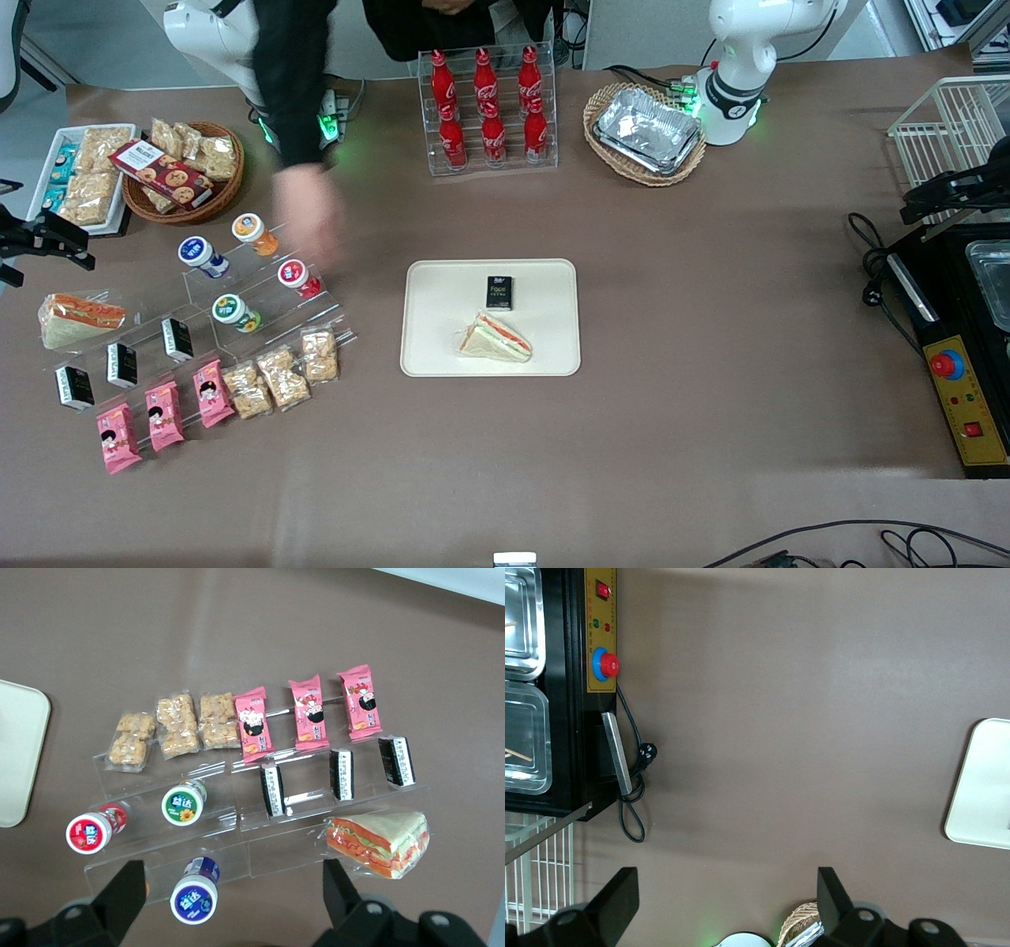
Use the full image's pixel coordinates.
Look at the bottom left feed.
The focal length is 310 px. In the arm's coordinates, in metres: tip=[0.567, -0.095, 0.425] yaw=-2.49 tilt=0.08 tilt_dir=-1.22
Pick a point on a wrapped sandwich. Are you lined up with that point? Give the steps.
Wrapped sandwich: pixel (380, 843)
Spot straight below the gripper: (247, 774)
Error right in the image ≈ 0.166 m
Error up in the image ≈ -0.068 m
Image right, in the arm's axes = (cos(yaw), sin(yaw)) = (cos(-2.49), sin(-2.49)) = (-0.795, -0.606)
Image up, in the arm's axes = (-sin(yaw), cos(yaw)) = (0.606, -0.795)
Move = error right · image right + error up · image up = 0.166 · (-0.795, -0.606) + (-0.068) · (0.606, -0.795) = (-0.173, -0.047) m
New position = tip + move = (0.567, -0.095) + (-0.173, -0.047) = (0.394, -0.142) m
Distance to move = √((-0.173)² + (-0.047)²) = 0.179 m
Lined up (within 0.02 m)? 0.179 ≥ 0.02, so no
